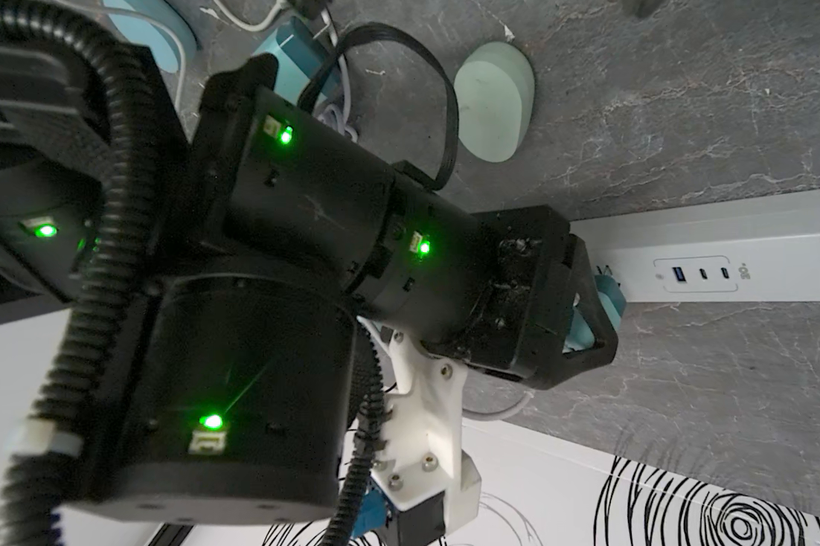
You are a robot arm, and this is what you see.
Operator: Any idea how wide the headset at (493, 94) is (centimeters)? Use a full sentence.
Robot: A gripper closing on the headset at (493, 94) needs an opening of about 4.0 cm.
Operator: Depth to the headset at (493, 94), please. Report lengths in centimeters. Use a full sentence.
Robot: Looking through the camera, the headset at (493, 94) is about 25.6 cm away.
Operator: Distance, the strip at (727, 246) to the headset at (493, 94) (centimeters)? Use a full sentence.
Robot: Between the strip at (727, 246) and the headset at (493, 94), the distance is 13.8 cm.
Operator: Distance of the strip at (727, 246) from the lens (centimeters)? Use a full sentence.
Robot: The scene depth at the strip at (727, 246) is 24.9 cm.
